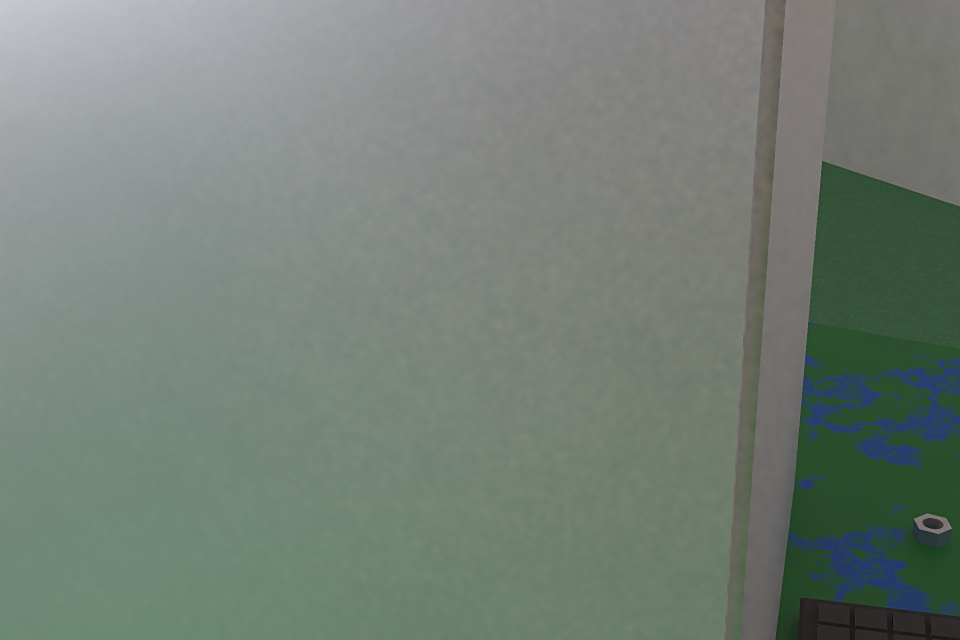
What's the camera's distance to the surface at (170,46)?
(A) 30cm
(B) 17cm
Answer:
(A) 30cm
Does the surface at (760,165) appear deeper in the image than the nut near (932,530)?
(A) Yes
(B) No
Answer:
(B) No
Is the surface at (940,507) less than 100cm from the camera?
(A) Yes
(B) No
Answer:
(A) Yes
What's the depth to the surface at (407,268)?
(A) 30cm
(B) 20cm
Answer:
(A) 30cm
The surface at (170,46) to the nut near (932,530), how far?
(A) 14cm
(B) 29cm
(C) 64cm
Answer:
(C) 64cm
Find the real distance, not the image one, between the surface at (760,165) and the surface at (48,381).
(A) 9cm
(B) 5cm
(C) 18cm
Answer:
(C) 18cm
